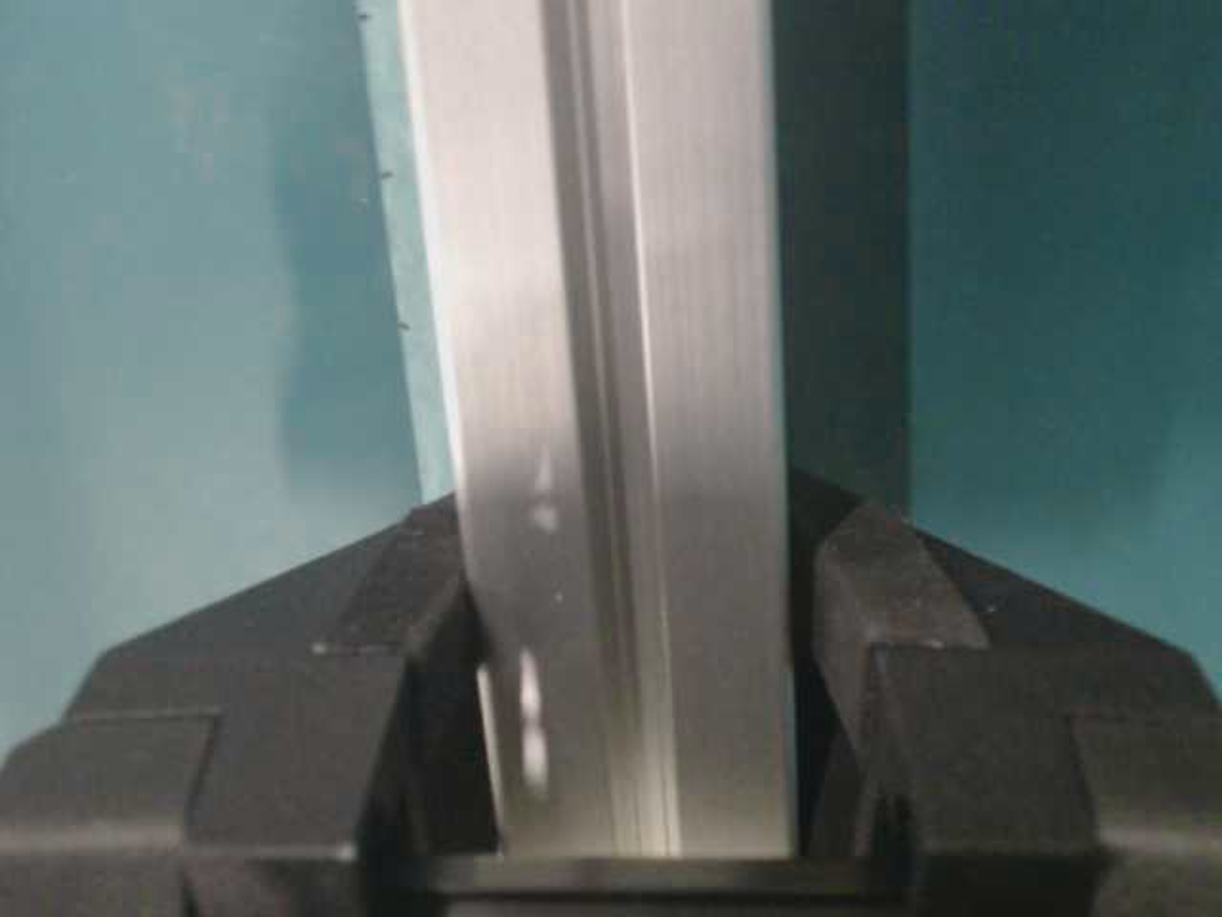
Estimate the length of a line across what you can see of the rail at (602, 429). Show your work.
Real span ≈ 3.0 cm
Edge pixels: (450, 435), (782, 424)
Apparent span = √((782 − 450)² + (435 − 424)²) = 332 px
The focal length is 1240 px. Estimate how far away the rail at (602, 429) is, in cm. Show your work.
Depth = focal length × real span / apparent span = 1240 × 3.0 / 332 = 11.2 cm
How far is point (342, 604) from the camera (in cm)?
10.2
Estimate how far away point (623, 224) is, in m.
0.105
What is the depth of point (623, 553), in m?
0.116
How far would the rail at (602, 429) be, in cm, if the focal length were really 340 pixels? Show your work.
Depth = focal length × real span / apparent span = 340 × 3.0 / 332 = 3.1 cm
